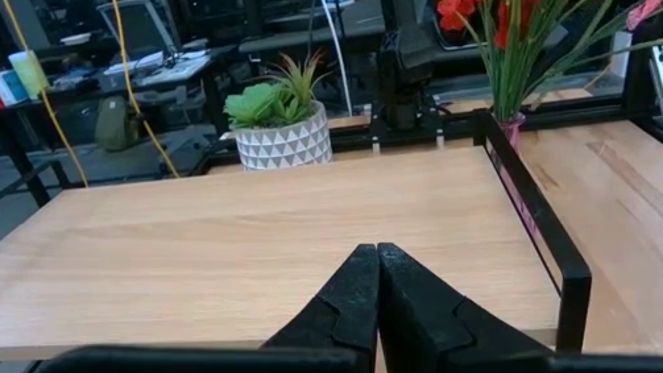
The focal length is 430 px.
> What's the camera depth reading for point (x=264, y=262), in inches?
~10.6 in
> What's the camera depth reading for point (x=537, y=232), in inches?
~8.8 in
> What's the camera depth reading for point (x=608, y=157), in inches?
~23.9 in
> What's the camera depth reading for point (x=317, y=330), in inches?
~2.5 in
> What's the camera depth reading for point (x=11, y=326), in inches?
~9.9 in
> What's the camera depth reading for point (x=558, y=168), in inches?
~23.8 in
